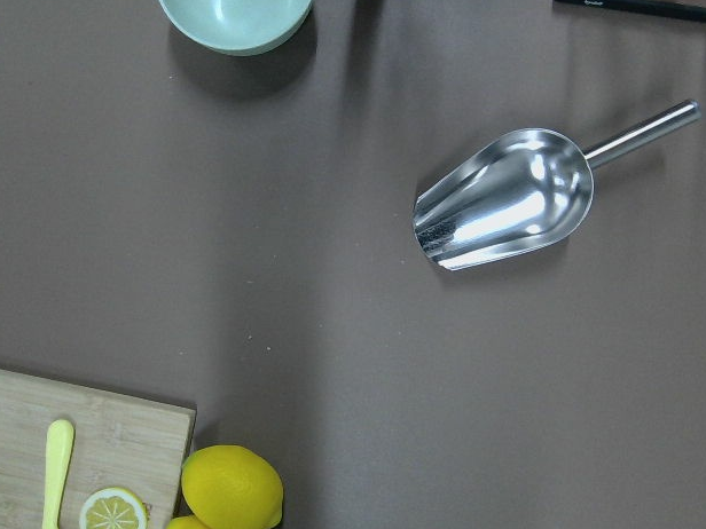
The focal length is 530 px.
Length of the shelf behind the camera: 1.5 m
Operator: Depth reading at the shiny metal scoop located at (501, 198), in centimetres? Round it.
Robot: 45 centimetres
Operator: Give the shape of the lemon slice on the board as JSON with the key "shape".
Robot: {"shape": "round"}
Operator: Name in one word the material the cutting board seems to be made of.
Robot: Wood
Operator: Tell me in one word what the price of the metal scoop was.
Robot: Unknown
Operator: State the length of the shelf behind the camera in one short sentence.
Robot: The shelf behind the camera is 1.5 m long.
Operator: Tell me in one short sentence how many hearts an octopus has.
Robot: An octopus has three hearts.
